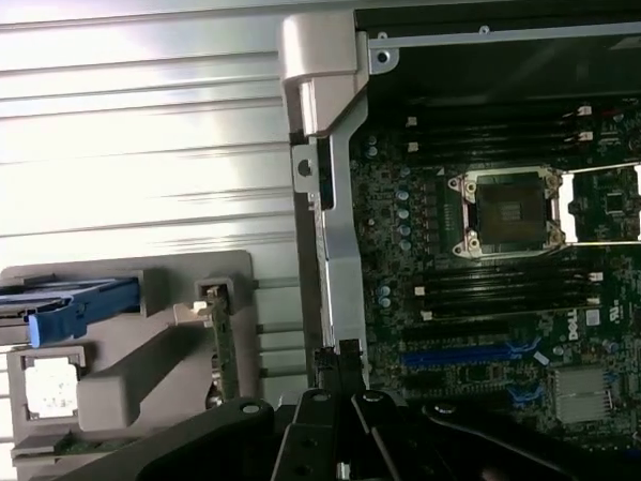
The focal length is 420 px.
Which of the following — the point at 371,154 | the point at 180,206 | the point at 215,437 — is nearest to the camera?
the point at 215,437

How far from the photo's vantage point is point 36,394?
346mm

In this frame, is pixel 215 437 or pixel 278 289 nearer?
pixel 215 437

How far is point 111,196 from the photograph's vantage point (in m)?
0.37

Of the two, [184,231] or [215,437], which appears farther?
[184,231]

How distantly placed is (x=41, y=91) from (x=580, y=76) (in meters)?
0.44

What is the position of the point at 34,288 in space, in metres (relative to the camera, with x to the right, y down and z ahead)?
(-0.216, 0.037, 0.312)

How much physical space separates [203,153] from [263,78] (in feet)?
0.27

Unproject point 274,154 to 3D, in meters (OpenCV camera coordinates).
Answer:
(-0.040, -0.075, 0.369)

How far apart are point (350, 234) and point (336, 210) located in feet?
0.05

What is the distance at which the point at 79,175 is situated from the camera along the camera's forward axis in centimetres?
36.6

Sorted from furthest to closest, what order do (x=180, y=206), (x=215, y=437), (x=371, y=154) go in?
(x=180, y=206) > (x=371, y=154) > (x=215, y=437)

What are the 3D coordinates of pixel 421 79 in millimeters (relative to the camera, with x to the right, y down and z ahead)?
(69, -110, 288)

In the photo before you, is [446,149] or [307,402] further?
[446,149]

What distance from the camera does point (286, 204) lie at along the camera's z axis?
37.1 centimetres

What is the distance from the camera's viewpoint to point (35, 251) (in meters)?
0.37

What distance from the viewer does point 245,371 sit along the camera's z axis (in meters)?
0.37

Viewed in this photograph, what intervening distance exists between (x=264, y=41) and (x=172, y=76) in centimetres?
8.6

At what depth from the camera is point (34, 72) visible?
1.190 ft

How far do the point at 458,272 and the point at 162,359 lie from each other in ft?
0.81

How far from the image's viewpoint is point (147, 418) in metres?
0.36

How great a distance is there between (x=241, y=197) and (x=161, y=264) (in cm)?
9.1

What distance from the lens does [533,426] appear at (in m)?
0.36
